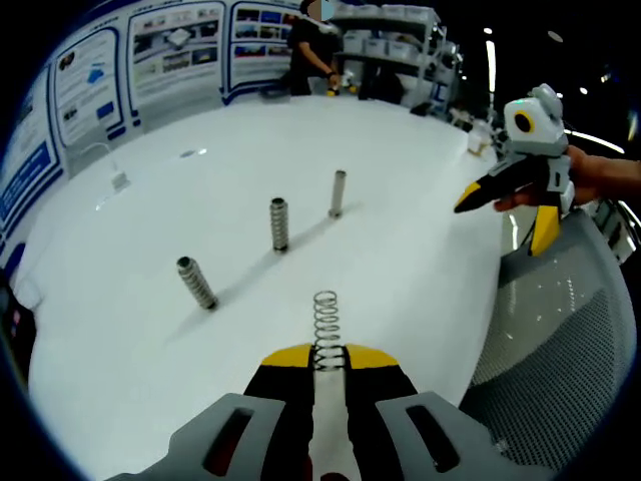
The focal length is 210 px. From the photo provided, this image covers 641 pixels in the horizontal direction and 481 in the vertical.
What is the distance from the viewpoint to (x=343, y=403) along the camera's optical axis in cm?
11.8

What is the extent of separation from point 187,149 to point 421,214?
0.511 meters

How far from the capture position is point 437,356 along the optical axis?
143 millimetres

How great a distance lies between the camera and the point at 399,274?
0.202 meters

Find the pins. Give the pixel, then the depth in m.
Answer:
(327, 319), 0.164 m

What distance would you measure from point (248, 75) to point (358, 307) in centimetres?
247.7

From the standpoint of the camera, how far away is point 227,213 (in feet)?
0.793

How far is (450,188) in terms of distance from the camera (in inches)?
14.07

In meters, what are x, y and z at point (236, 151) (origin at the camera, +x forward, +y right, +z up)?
(0.379, -0.177, 0.191)

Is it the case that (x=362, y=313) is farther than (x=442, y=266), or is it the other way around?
(x=442, y=266)

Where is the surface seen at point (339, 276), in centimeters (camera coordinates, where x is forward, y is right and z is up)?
(19.5, 1.4, -2.8)

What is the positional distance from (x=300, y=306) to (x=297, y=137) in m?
0.417

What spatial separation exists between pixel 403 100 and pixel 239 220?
2.352 m

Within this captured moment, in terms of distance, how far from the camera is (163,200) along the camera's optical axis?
25.4 centimetres

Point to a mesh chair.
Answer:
[561, 351]

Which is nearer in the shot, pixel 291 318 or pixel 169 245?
pixel 291 318

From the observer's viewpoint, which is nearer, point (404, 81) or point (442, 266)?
point (442, 266)

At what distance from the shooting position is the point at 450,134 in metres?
0.840

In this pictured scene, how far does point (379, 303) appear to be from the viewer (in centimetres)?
17.8
